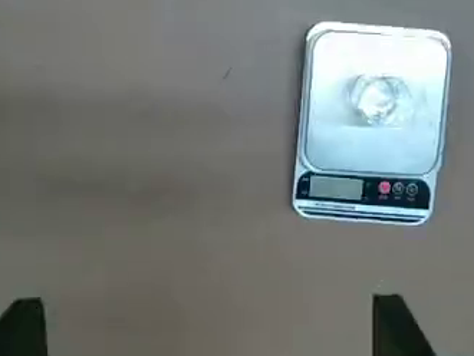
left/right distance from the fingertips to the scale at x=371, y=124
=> 13.3 centimeters to the right
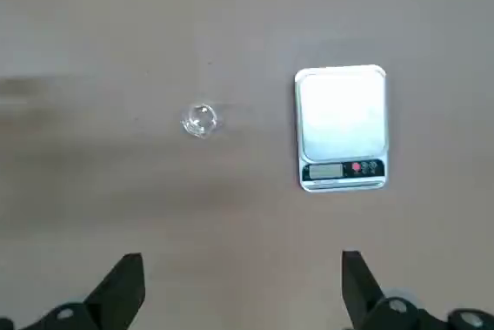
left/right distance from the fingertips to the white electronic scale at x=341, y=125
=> 12.9 centimeters to the right
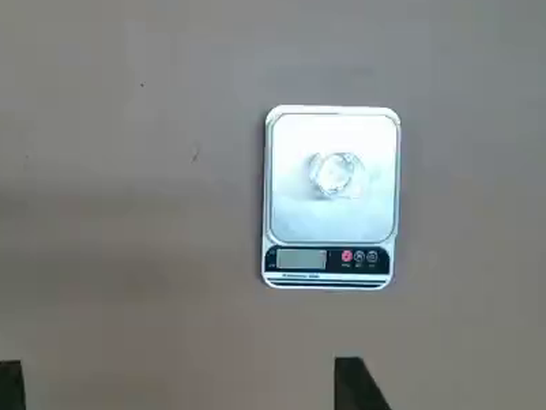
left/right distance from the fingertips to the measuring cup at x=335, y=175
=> 13.8 centimeters to the right
